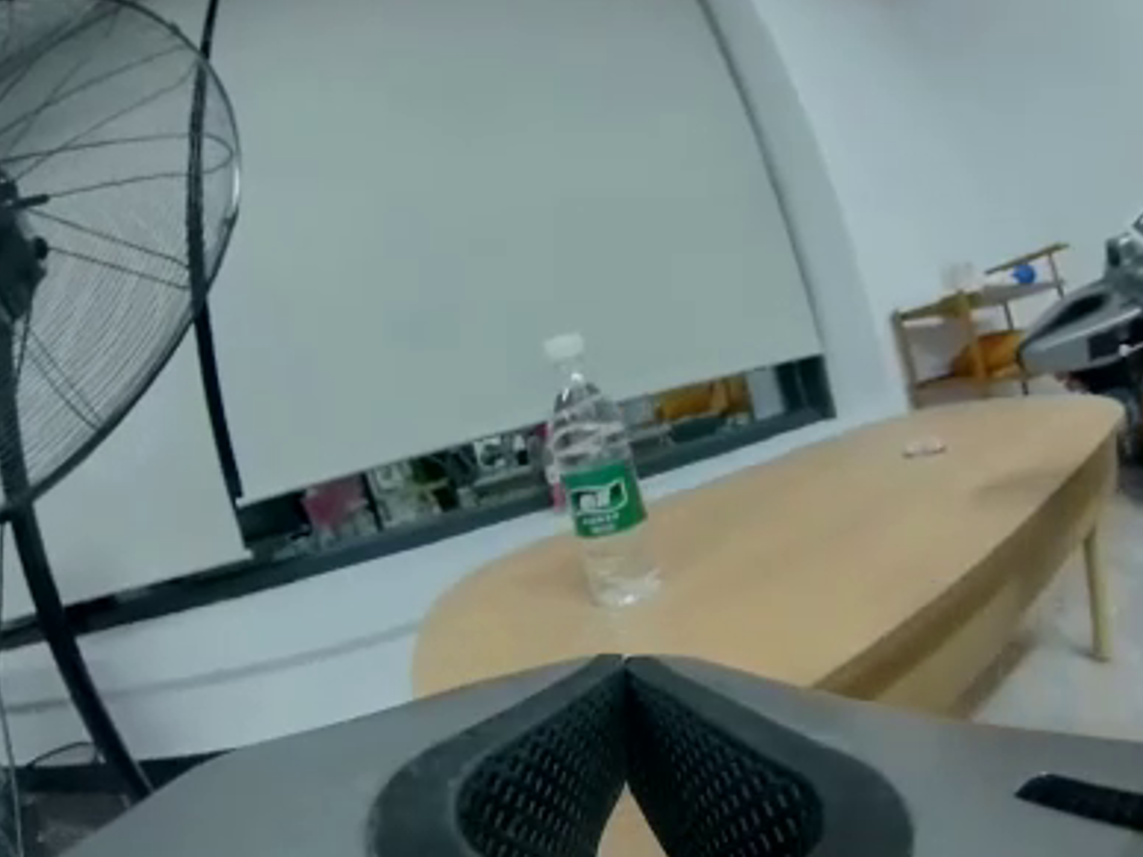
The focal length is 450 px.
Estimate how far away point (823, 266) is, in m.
1.311
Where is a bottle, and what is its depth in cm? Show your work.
Pixel: (590, 455)
Opposite edges: (553, 479), (630, 461)
Size in pixels = sqrt((630 - 553)^2 + (479 - 461)^2) = 79 px
True size ≈ 6.3 cm
Distance = focal length * true size / size in pixels = 450 * 6.3 / 79 = 35.9 cm
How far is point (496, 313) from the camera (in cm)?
109.4
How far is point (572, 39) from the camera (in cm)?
115.3
